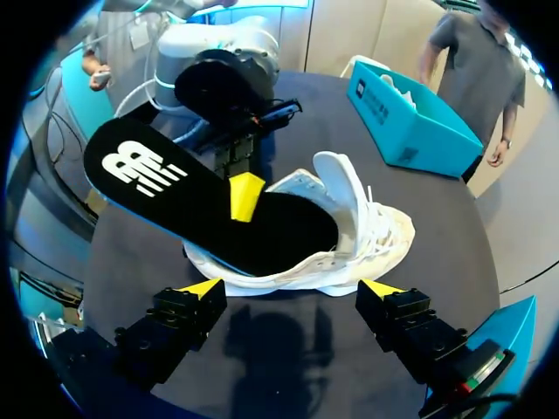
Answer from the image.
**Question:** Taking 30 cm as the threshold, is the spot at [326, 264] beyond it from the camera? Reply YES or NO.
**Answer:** NO

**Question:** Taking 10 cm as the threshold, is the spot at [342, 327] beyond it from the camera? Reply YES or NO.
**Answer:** YES

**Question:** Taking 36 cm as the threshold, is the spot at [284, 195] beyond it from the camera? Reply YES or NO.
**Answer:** NO

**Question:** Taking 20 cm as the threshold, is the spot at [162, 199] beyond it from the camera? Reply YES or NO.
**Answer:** NO

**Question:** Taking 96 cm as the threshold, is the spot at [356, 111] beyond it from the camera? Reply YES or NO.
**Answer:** NO

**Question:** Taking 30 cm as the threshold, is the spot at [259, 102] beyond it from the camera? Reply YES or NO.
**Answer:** NO

